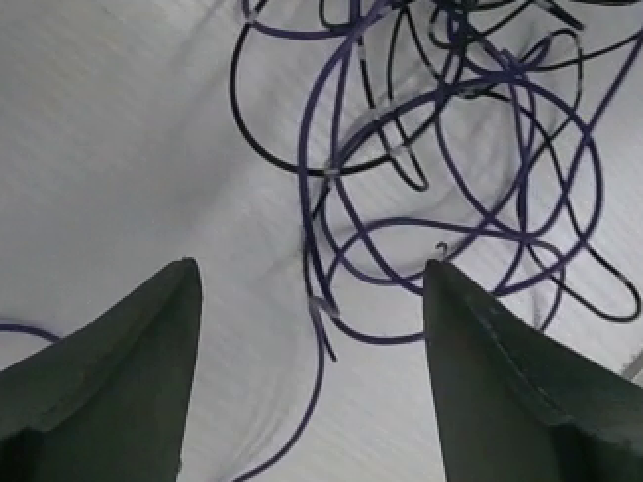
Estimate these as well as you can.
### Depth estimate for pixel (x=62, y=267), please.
19.2 centimetres

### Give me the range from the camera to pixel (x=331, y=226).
20.9 centimetres

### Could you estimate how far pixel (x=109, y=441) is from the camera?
8.5 centimetres

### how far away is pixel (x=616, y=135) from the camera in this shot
22.6 centimetres

